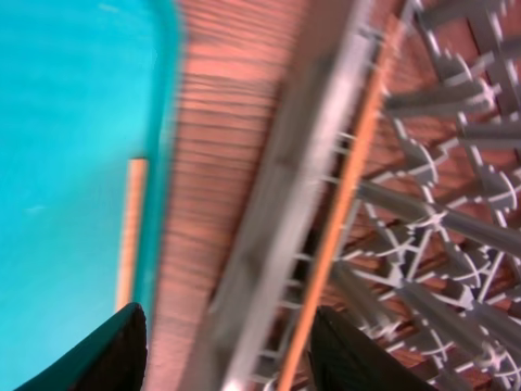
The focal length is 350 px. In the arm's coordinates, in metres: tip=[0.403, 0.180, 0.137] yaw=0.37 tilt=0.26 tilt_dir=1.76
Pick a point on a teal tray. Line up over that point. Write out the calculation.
Teal tray: pixel (28, 82)
Spot straight below the gripper: (217, 210)
Offset right in the image ≈ -0.118 m
Offset up in the image ≈ 0.081 m
Image right, in the arm's axes = (cos(yaw), sin(yaw)) = (cos(0.37), sin(0.37)) = (0.932, 0.362)
Image up, in the arm's axes = (-sin(yaw), cos(yaw)) = (-0.362, 0.932)
Move = offset right * image right + offset up * image up = -0.118 * (0.932, 0.362) + 0.081 * (-0.362, 0.932) = (-0.139, 0.033) m
Target = tip + move = (0.403, 0.180) + (-0.139, 0.033) = (0.264, 0.213) m
Distance to move = sqrt((-0.139)^2 + 0.033^2) = 0.143 m
Lined up before moving (within 0.02 m)? 0.143 >= 0.02, so no
